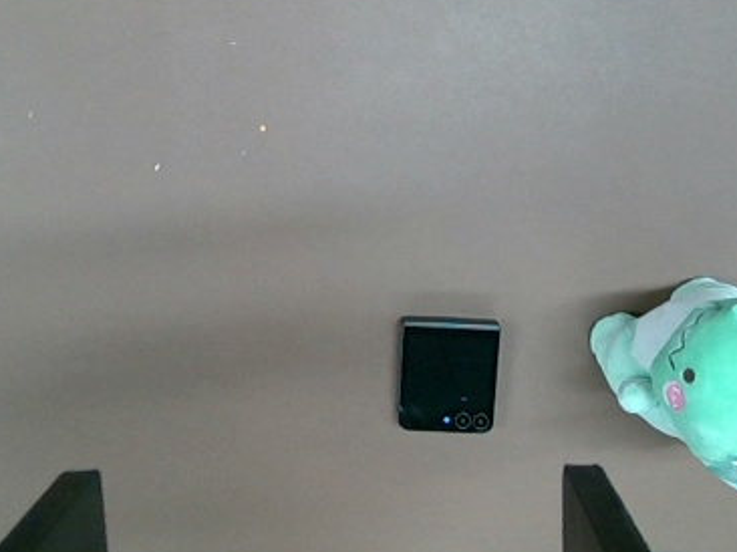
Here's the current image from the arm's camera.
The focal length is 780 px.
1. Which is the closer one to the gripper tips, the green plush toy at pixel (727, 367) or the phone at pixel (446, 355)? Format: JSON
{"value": "green plush toy"}
